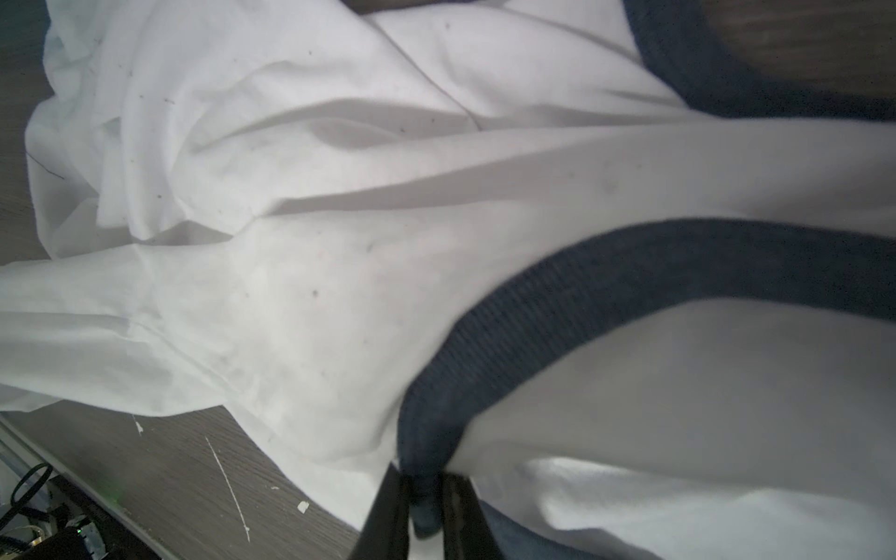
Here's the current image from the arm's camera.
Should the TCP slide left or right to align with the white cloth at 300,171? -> left
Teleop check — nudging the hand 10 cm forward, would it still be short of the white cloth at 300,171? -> No.
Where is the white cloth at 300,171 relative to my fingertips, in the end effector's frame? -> 4.8 cm left, then 6.9 cm up, then 6.2 cm forward.
